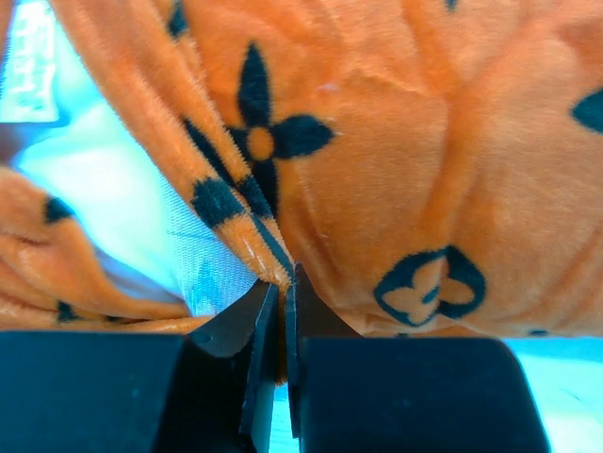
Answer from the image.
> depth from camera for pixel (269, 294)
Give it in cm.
about 10.6 cm
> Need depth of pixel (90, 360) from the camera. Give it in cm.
about 3.3 cm
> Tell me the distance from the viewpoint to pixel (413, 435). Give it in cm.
about 2.9 cm
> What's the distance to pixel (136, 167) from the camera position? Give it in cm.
about 15.1 cm
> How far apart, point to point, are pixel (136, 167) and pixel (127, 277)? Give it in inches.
about 1.8 in
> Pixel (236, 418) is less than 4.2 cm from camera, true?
no
